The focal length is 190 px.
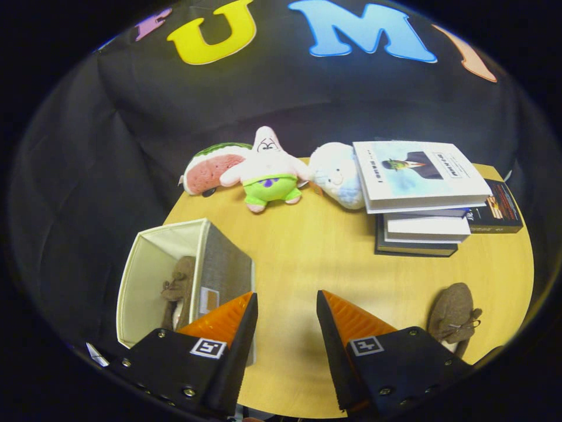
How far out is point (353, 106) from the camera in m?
0.44

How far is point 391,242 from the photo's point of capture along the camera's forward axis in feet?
0.95

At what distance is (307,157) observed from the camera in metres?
0.62

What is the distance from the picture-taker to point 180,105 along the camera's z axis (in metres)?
0.53

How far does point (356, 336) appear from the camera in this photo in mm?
72

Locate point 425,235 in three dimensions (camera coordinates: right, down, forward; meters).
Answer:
(0.239, 0.044, 0.252)

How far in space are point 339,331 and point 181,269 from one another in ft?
1.20

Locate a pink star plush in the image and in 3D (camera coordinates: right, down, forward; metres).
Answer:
(268, 170), at (-0.028, -0.102, 0.412)

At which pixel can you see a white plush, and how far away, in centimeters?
[337,173], 36.7 centimeters

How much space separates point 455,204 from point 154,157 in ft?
3.72

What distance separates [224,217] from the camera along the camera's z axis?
513mm

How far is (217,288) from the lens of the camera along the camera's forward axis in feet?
0.76

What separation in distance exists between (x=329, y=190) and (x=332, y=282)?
0.21 metres

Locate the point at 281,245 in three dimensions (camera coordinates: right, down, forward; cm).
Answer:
(0.2, 8.3, 40.0)

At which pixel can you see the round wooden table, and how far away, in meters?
[314,252], 0.366 meters

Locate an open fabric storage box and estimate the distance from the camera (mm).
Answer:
(220,264), 260 mm

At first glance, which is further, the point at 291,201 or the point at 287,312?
the point at 291,201

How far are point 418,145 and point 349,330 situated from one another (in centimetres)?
40.9

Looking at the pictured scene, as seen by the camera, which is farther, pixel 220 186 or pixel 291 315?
pixel 220 186

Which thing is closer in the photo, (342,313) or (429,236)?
(342,313)

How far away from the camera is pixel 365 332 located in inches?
2.95

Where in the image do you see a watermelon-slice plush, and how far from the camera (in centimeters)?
(211, 167), 51.3 centimeters
